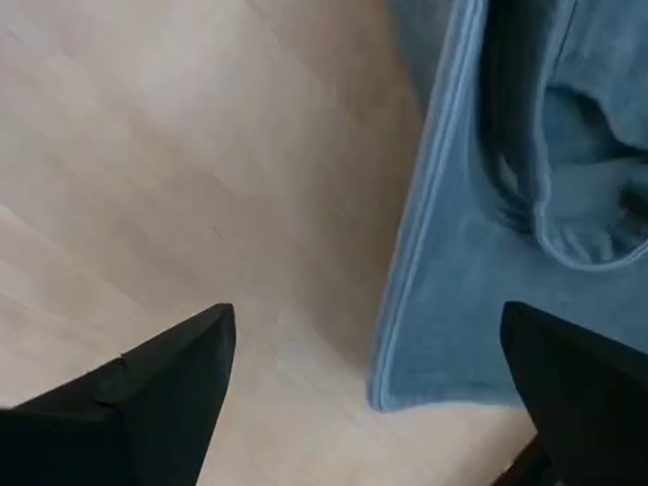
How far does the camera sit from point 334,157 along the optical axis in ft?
0.490

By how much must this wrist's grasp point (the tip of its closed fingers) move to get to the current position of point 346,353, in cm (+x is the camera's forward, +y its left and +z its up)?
(5.5, 0.2, -2.2)

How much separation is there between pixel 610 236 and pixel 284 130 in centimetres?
13.2

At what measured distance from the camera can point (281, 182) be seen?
0.147m

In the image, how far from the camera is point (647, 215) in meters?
0.163

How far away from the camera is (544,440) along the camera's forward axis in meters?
0.087

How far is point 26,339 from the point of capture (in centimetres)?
13.6

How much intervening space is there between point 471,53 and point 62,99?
114 millimetres

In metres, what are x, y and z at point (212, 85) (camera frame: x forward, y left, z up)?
(0.136, 0.035, 0.049)

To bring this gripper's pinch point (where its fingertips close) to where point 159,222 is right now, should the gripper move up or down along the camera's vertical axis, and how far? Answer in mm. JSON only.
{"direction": "up", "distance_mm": 26}

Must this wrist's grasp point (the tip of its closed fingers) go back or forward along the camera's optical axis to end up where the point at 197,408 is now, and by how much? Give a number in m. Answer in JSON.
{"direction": "back", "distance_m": 0.027}

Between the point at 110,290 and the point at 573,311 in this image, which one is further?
the point at 573,311

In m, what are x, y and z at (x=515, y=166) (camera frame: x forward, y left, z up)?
(0.152, -0.067, 0.027)

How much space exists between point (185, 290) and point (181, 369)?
0.074 metres

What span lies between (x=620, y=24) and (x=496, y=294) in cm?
10.2

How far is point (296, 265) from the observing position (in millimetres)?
153

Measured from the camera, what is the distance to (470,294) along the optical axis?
16.6 centimetres

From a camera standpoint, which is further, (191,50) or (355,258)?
(355,258)

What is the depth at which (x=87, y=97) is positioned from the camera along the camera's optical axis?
12.8 centimetres

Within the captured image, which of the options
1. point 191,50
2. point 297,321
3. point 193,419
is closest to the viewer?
point 193,419

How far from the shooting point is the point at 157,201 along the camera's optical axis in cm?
13.8

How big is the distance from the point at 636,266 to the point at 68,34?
0.222 metres

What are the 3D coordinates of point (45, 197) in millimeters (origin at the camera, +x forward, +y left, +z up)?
(130, 85, 14)

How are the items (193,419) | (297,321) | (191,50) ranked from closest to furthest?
(193,419), (191,50), (297,321)

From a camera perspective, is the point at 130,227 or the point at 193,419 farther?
the point at 130,227

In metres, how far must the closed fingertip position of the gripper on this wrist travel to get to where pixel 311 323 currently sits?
0.053

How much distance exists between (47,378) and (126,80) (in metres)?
0.099
